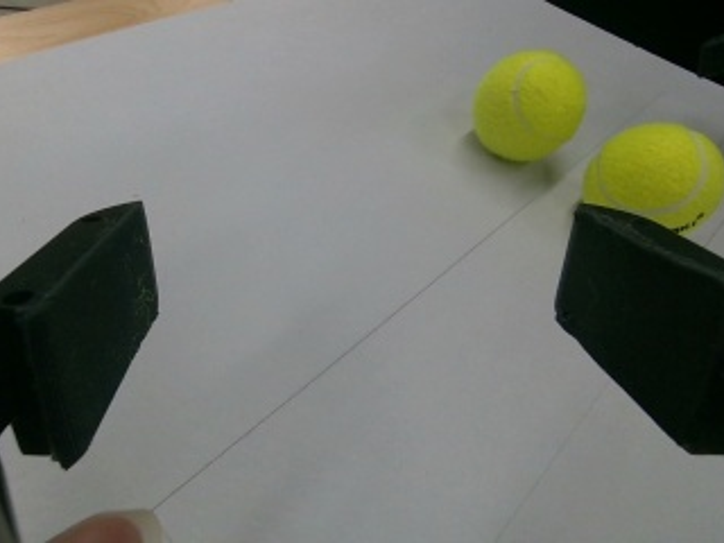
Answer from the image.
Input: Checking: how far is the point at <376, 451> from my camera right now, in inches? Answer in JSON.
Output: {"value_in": 7.7}
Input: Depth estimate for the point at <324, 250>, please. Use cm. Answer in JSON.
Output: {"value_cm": 25.6}
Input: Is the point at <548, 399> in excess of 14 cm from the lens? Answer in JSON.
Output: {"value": true}
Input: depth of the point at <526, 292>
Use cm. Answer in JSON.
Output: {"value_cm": 26.5}
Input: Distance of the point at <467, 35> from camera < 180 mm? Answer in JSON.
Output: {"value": false}
